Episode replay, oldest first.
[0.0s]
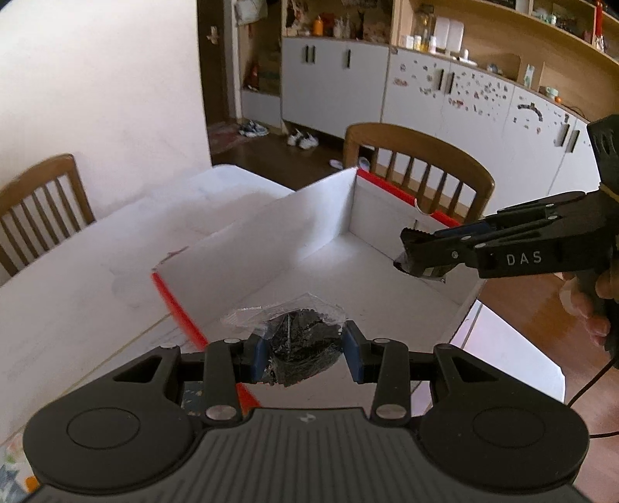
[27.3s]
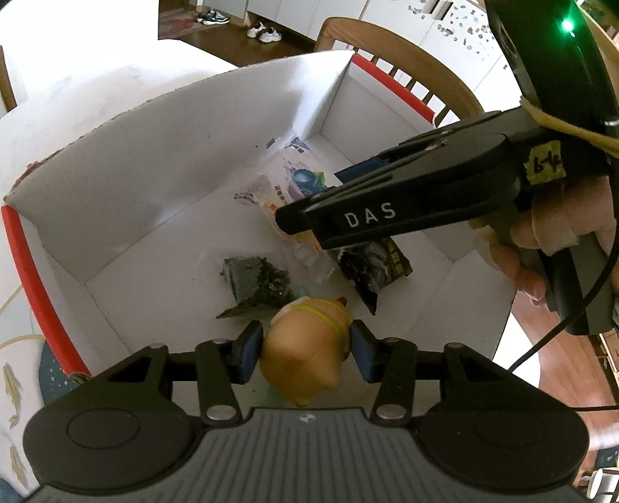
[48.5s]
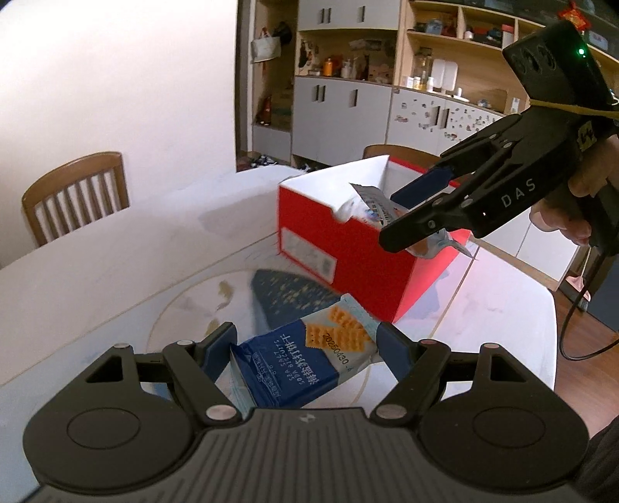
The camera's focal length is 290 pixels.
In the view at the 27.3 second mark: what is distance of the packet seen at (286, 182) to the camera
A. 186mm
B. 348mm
A
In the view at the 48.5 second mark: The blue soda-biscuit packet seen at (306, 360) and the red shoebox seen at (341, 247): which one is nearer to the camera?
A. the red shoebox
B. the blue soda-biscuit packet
B
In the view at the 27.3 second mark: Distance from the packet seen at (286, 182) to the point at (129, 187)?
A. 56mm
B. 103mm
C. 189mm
B
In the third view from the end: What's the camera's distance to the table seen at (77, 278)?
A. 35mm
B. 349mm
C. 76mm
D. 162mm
B
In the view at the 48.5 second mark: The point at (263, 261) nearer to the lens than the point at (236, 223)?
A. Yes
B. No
A
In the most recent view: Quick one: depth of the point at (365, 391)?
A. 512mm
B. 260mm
B
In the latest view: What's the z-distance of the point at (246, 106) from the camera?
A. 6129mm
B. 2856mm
B
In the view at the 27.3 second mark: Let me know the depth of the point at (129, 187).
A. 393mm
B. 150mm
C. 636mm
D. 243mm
B
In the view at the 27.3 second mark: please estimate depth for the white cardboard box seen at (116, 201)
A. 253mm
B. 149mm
B
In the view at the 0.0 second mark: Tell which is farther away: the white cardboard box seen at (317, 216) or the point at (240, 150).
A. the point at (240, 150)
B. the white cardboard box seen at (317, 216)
A
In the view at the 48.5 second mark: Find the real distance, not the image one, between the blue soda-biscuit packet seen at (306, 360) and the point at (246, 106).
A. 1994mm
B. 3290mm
B
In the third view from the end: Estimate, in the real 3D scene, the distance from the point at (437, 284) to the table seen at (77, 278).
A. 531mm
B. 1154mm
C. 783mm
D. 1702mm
A
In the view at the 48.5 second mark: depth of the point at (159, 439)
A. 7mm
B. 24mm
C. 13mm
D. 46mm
D
